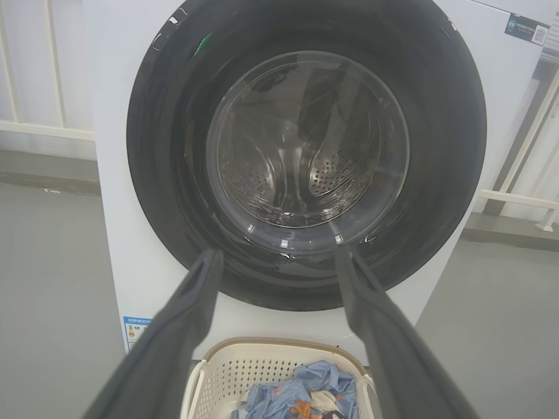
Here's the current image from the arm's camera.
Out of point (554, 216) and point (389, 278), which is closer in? Point (389, 278).
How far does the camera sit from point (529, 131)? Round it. 1.13 meters.
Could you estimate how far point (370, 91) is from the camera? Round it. 0.37 meters.
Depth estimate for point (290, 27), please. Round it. 0.31 meters.
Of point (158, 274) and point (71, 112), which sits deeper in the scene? Point (71, 112).
